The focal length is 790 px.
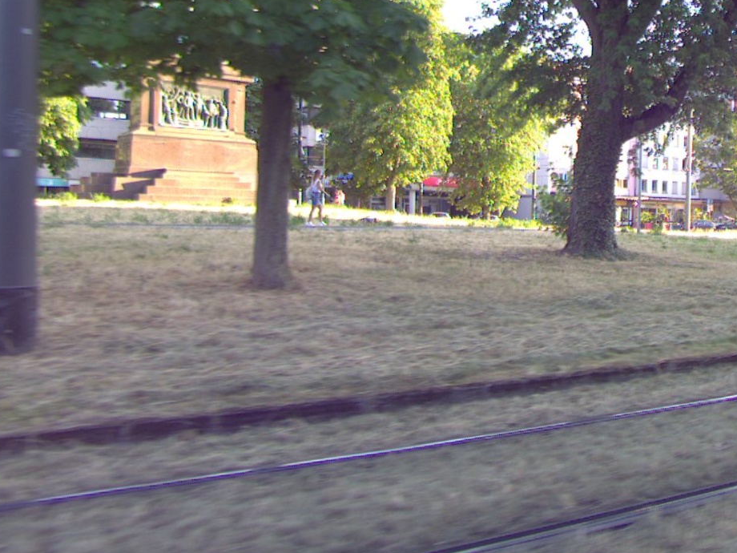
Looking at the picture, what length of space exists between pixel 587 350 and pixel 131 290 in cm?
511

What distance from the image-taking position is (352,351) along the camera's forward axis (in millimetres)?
6658

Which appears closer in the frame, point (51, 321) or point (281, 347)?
point (281, 347)

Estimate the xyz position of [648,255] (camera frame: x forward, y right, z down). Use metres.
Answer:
(15.19, 5.60, -0.37)

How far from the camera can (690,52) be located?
15.4 m

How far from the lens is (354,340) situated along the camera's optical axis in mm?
7067

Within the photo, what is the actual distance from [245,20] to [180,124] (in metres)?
27.1

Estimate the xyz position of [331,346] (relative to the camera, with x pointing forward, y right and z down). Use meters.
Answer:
(6.81, -0.29, 0.56)

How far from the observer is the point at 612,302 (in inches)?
353

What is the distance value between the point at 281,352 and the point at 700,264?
390 inches

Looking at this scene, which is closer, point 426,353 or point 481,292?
point 426,353

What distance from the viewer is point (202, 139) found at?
33866 mm

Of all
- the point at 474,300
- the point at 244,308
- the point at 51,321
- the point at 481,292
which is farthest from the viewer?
the point at 481,292

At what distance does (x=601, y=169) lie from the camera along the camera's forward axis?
625 inches

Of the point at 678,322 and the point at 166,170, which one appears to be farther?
the point at 166,170

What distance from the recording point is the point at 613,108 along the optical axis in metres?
15.7

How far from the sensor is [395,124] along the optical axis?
49.1 meters

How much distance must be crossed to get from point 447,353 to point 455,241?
433 inches

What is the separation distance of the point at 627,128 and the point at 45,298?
11.0 m

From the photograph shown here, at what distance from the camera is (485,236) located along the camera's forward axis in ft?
63.3

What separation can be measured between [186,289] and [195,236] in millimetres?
6555

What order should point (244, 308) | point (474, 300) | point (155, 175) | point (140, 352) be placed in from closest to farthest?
point (140, 352), point (244, 308), point (474, 300), point (155, 175)

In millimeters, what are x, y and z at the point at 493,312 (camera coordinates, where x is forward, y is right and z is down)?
(8190, 1305, 372)
